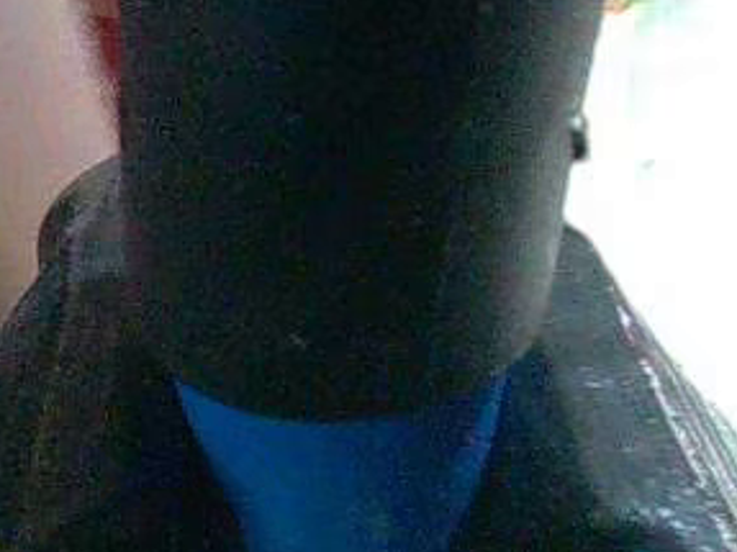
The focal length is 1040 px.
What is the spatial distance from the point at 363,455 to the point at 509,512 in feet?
0.04

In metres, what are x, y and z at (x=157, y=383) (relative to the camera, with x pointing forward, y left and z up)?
(0.063, 0.013, -0.006)

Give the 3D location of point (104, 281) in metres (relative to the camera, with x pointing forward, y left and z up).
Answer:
(0.067, 0.017, 0.000)

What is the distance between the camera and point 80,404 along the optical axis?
6.1 cm

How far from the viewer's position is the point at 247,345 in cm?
5.7

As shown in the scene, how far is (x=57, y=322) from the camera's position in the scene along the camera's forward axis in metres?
0.07

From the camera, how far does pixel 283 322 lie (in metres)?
0.06

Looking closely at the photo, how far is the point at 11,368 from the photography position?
0.211 feet

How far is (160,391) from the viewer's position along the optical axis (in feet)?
0.21

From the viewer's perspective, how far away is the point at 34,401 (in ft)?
0.20

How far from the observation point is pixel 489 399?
0.06 meters

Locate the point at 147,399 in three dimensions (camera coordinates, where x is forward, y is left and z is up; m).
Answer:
(0.062, 0.013, -0.007)

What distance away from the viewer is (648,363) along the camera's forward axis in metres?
0.07
